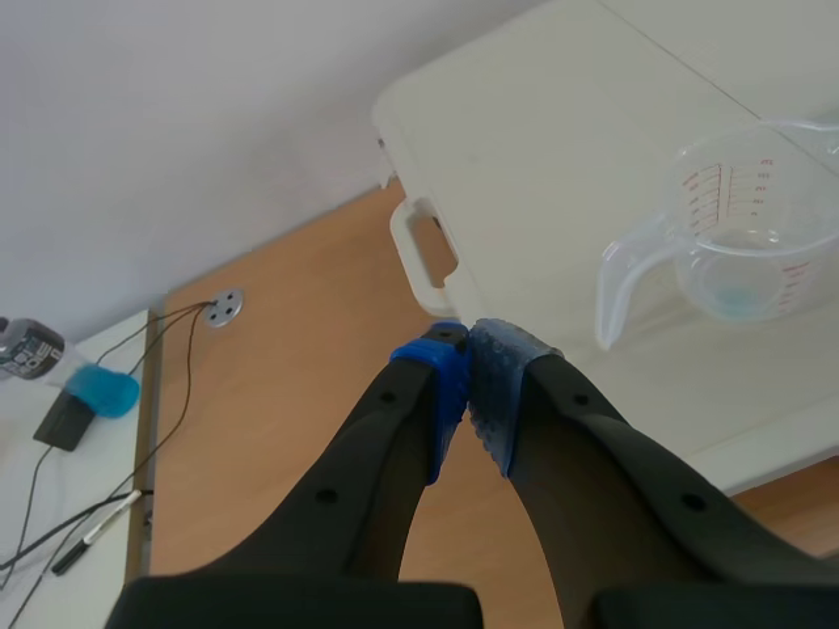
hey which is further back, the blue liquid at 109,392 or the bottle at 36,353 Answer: From the camera's viewpoint, the farther of the blue liquid at 109,392 and the bottle at 36,353 is the blue liquid.
